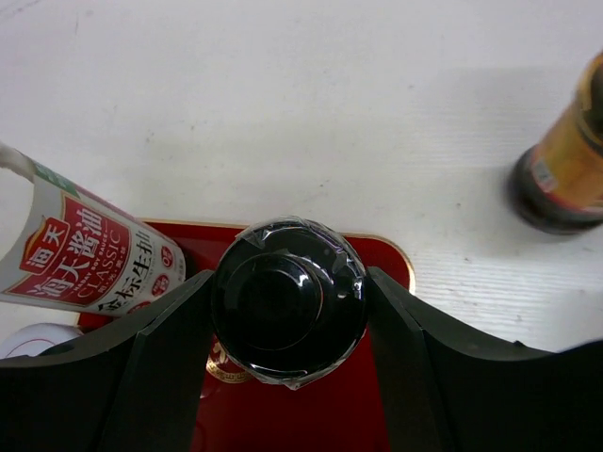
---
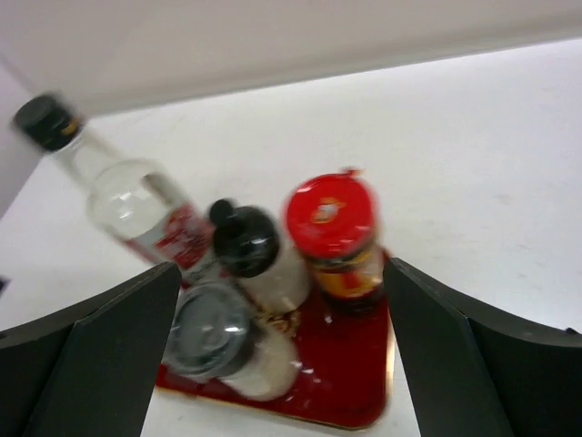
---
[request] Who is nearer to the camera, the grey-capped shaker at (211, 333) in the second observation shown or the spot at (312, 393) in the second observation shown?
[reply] the grey-capped shaker at (211, 333) in the second observation shown
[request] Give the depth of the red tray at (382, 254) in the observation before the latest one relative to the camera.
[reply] around 257 mm
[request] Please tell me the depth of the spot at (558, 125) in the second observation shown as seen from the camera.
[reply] around 386 mm
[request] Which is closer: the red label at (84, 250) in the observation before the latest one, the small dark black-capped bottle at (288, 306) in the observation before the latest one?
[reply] the small dark black-capped bottle
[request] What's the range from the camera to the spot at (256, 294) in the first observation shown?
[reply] around 124 mm
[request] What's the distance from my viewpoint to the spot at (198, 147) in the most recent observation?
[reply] around 549 mm
